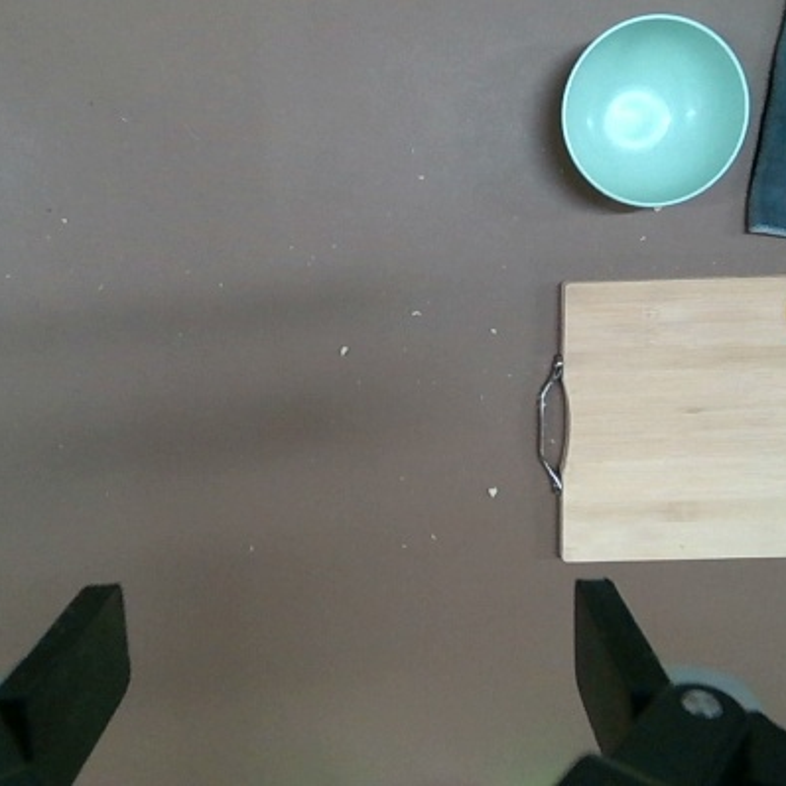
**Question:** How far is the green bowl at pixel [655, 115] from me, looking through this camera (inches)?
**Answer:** The green bowl at pixel [655, 115] sits about 22.7 in away.

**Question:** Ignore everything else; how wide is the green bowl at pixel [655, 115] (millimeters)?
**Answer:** It measures about 133 mm.

